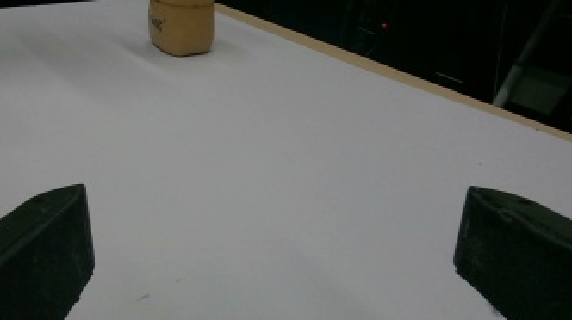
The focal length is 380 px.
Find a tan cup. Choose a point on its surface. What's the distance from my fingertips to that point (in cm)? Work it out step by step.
Where the fingertips would meet: pixel (270, 196), depth ≈ 11.2 cm
Tan cup: pixel (181, 26), depth ≈ 41.7 cm
Ahead = object depth - fingertip depth = 41.7 - 11.2 = 30.5 cm
Right of the fingertips ≈ -7.4 cm
Down from the fingertips ≈ -17.2 cm
Total distance = √(ahead² + right² + down²) = √(30.5² + (-7.4)² + (-17.2)²) = 35.8 cm
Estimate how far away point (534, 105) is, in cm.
138.6
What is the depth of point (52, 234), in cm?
7.2
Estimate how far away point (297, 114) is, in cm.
34.8
